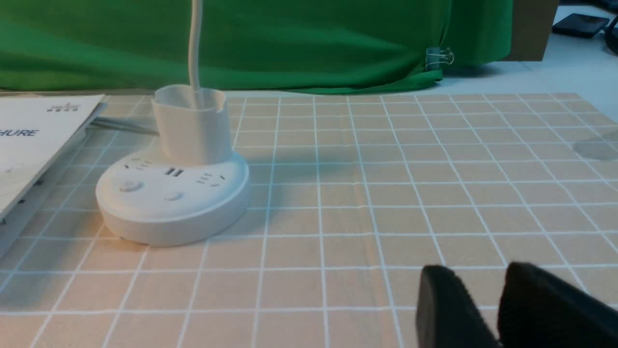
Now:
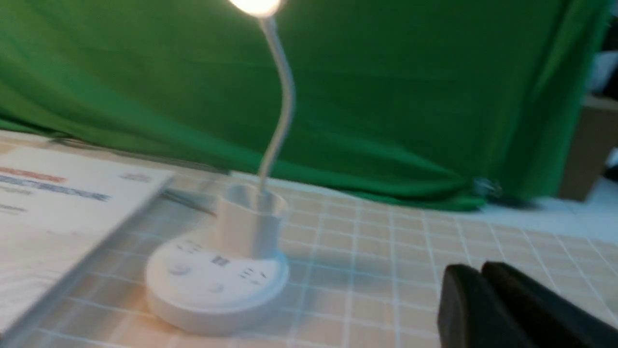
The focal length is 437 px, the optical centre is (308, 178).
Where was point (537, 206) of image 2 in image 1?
[495, 71]
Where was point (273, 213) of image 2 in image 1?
[217, 110]
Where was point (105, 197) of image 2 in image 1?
[33, 132]
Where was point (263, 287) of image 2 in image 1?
[224, 188]
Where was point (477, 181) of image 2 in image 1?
[430, 54]
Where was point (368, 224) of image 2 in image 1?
[327, 117]
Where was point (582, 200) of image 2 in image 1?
[540, 59]
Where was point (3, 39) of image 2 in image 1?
out of view
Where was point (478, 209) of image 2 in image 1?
[436, 84]
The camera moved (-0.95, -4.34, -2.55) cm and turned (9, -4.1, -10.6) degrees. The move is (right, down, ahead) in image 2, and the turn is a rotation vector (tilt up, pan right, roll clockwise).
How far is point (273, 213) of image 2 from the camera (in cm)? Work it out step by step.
Same point in image 1: (217, 110)
Lens distortion: small
Without the rotation = (217, 110) rotated by (-9, 4.1, 10.6) degrees = (258, 167)
Parallax in y = 167 - 213 = -46 px
Pixels from centre = 167 - 178 = -11 px
Depth = (focal length * move down - pixels from centre * move ahead) / parallax = (437 * (-4.34) - (-11) * (-2.55)) / (-46) = (-1896.58 - 28.05) / (-46) = -1924.63 / (-46) = 41.8 cm
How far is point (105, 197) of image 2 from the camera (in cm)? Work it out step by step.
Same point in image 1: (33, 132)
Lens distortion: small
Without the rotation = (33, 132) rotated by (-9, 4.1, 10.6) degrees = (84, 157)
Parallax in y = 157 - 197 = -40 px
Pixels from centre = 157 - 178 = -21 px
Depth = (focal length * move down - pixels from centre * move ahead) / parallax = (437 * (-4.34) - (-21) * (-2.55)) / (-40) = (-1896.58 - 53.55) / (-40) = -1950.13 / (-40) = 48.8 cm
